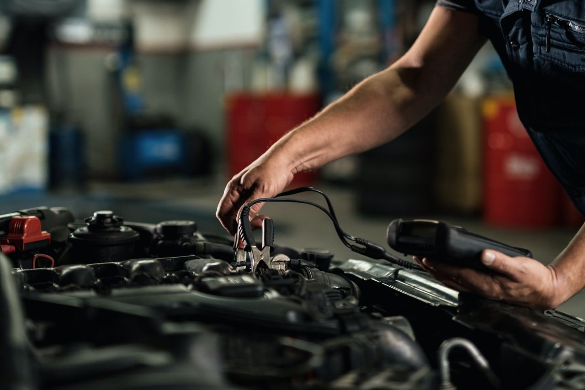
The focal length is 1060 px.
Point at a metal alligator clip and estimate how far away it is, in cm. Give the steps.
Location: (265, 247)
Opposite edges: (254, 274), (271, 219)
Apparent span = √((271 - 254)² + (274 - 219)²) = 58 px
Actual span ≈ 9.5 cm
Distance from the camera = focal length · actual span / apparent span = 1060 · 9.5 / 58 = 173.6 cm
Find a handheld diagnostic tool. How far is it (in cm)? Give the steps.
Location: (444, 242)
Opposite edges: (386, 233), (531, 256)
Apparent span = √((531 - 386)² + (256 - 233)²) = 147 px
Actual span ≈ 22.1 cm
Distance from the camera = focal length · actual span / apparent span = 1060 · 22.1 / 147 = 159.4 cm
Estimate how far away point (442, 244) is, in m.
1.586
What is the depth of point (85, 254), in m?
1.813
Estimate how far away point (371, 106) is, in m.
2.157
